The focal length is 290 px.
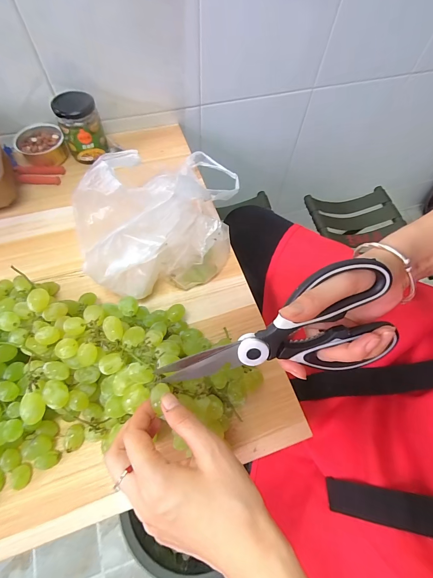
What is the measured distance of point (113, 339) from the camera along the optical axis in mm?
263

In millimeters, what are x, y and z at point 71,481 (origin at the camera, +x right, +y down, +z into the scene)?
(-152, 202, 301)

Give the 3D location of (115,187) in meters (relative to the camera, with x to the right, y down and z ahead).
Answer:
(-0.102, -0.102, 0.290)

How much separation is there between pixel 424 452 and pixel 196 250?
1.094 ft

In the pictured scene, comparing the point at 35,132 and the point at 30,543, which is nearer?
the point at 30,543

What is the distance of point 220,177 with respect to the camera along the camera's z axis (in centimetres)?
54.8

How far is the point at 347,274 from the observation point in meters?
0.201

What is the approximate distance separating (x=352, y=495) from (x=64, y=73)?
71.8 centimetres

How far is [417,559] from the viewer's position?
0.872ft

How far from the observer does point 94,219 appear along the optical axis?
0.342m

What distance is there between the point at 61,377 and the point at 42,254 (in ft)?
0.757

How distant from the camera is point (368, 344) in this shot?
0.205 metres

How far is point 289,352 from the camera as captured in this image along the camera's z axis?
228mm

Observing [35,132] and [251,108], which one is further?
[251,108]

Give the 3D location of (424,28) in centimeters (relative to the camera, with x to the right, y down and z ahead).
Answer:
(42.2, -52.7, 58.3)

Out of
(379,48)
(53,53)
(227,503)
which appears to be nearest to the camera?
(227,503)

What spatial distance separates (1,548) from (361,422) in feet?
1.279

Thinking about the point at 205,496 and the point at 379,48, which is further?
the point at 379,48

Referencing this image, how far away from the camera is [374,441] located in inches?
12.65

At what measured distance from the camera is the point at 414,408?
1.002ft

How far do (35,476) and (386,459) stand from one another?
370 millimetres

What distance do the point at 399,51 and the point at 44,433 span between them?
916 mm

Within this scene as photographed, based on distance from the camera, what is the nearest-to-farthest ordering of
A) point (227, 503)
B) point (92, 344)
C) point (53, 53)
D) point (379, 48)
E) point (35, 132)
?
1. point (227, 503)
2. point (92, 344)
3. point (53, 53)
4. point (35, 132)
5. point (379, 48)
